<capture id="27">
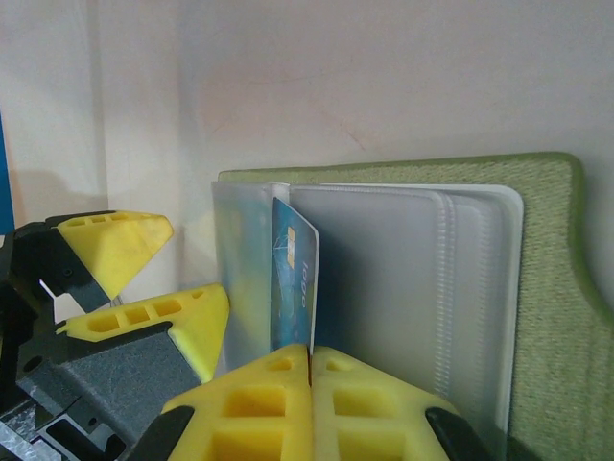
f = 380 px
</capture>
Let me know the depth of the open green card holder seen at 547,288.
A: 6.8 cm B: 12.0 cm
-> A
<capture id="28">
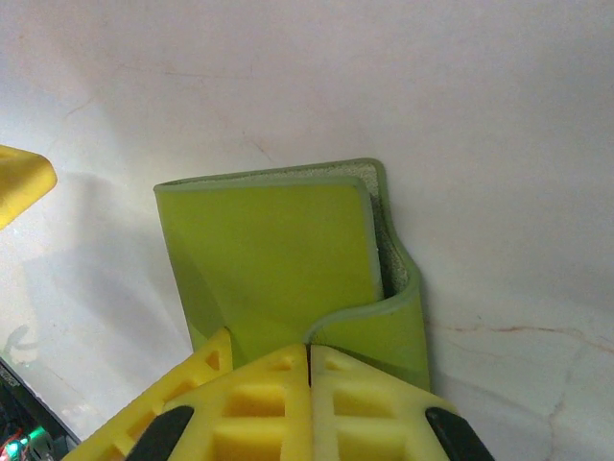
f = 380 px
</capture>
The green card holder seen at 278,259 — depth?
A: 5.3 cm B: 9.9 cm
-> B
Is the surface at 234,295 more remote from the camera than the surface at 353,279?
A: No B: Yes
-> B
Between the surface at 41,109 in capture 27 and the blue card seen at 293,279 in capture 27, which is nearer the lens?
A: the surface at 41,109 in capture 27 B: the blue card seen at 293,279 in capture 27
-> B
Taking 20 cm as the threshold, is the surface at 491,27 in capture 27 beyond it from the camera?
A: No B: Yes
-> A
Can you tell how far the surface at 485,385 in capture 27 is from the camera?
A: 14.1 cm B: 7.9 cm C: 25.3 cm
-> B
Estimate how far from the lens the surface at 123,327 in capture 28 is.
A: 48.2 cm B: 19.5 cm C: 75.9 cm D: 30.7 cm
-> B
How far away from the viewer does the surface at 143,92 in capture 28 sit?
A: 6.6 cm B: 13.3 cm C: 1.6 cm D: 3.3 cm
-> B
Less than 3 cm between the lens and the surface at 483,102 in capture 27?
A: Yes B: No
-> B
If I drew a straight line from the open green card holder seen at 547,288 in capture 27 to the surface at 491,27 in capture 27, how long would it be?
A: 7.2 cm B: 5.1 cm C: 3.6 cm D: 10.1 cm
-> B
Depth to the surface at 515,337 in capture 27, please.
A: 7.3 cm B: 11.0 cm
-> A
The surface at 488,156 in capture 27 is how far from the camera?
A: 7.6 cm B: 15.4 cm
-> A
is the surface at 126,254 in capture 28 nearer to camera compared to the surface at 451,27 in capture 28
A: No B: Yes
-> A
